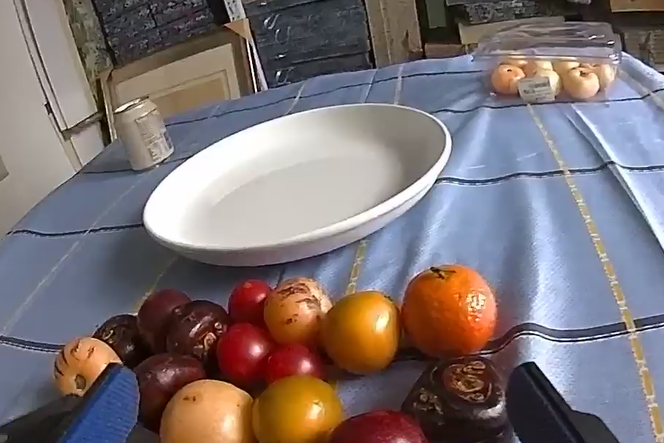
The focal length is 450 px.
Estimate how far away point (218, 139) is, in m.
0.586
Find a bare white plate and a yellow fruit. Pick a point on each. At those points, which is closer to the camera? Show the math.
Bare white plate: at (300, 185), depth ≈ 38.2 cm
Yellow fruit: at (361, 329), depth ≈ 19.7 cm
Comparison: 19.7 < 38.2
Answer: yellow fruit
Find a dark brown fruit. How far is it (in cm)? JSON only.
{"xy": [458, 398], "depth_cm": 16.1}
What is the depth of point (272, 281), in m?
0.289
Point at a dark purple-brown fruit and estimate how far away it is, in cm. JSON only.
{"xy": [200, 323], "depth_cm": 22.2}
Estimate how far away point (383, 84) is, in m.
0.599
